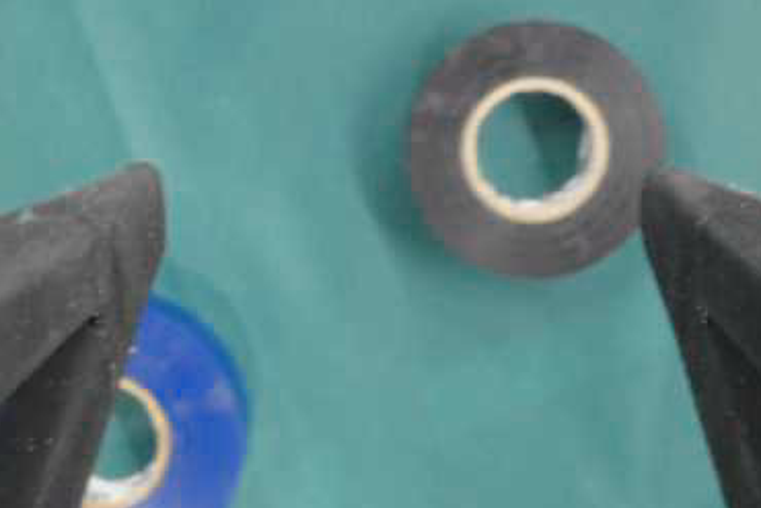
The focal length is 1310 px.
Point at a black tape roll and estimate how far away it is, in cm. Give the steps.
Location: (560, 231)
Edge pixels: (489, 269), (576, 29)
Apparent span = √((576 − 489)² + (269 − 29)²) = 255 px
Physical span ≈ 6.4 cm
Distance from the camera = focal length × physical span / apparent span = 1310 × 6.4 / 255 = 32.9 cm
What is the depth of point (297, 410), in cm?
35.7
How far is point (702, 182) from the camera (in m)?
0.150
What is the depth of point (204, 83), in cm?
35.1
